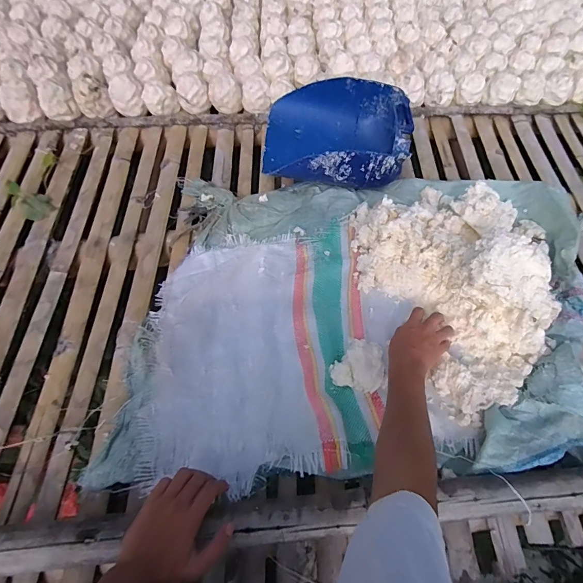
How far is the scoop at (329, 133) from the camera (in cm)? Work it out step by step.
Edges: (265, 132), (413, 132)
Actual span ≈ 35.9 cm
Apparent span = 413 − 265 = 148 px
Focal length ≈ 370 px
Depth = focal length × actual span / apparent span = 370 × 35.9 / 148 = 89.8 cm
